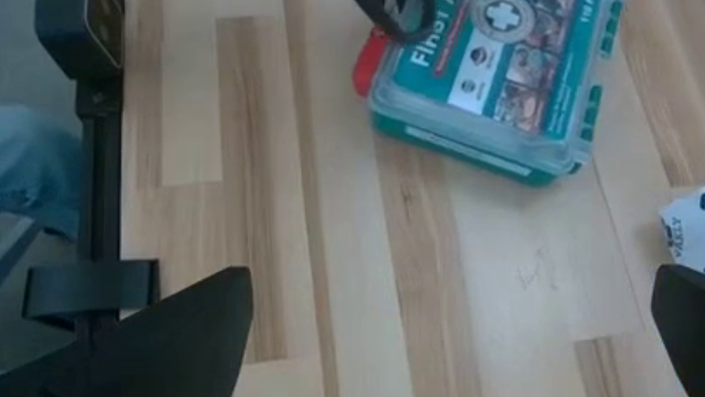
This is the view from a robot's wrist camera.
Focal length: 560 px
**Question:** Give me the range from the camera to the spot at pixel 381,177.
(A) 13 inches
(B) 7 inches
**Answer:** (A) 13 inches

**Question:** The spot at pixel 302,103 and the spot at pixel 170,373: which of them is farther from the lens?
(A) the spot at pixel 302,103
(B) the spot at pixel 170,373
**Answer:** (A) the spot at pixel 302,103

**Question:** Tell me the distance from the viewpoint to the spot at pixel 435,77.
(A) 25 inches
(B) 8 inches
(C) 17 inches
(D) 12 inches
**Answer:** (D) 12 inches

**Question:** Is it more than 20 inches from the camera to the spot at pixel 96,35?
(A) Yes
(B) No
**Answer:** (B) No

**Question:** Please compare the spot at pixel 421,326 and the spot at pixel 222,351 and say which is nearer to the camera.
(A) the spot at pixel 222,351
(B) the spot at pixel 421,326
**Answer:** (A) the spot at pixel 222,351

